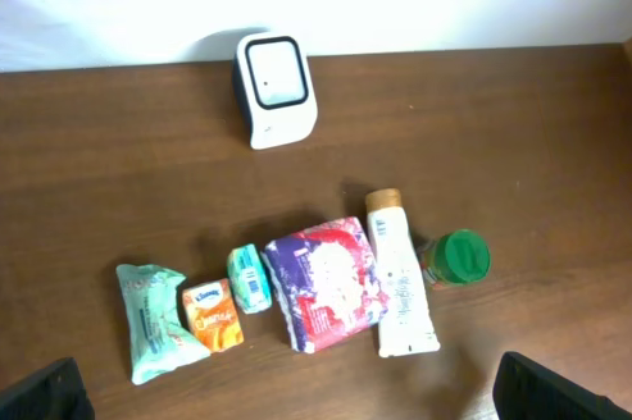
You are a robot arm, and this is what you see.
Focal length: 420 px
Toward the orange box at (207,298), the white barcode scanner at (269,76) must move in the image in this vertical direction: down.
For it to be horizontally centred in the picture, the orange box at (207,298) would have to travel to the right.
